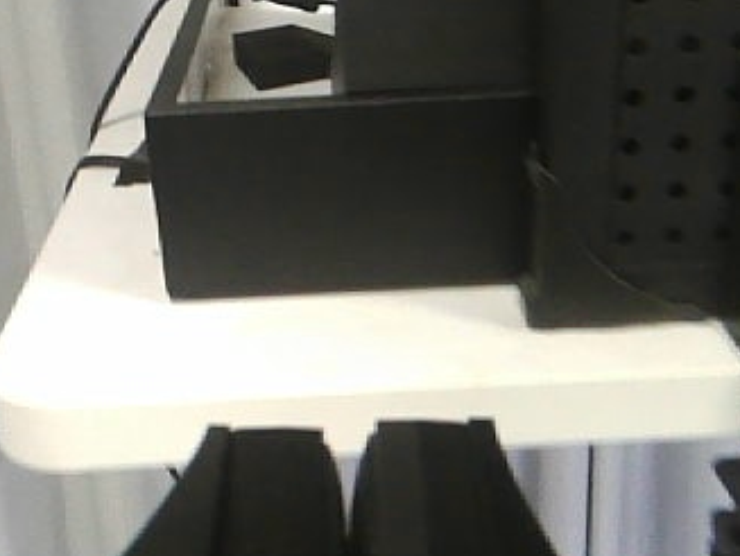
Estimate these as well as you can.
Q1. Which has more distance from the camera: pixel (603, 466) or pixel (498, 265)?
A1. pixel (603, 466)

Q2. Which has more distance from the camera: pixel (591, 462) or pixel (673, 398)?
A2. pixel (591, 462)

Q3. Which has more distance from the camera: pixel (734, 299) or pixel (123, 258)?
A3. pixel (123, 258)

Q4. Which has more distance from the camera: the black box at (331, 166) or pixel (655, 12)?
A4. the black box at (331, 166)

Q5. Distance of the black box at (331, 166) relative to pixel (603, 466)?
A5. 0.911 m

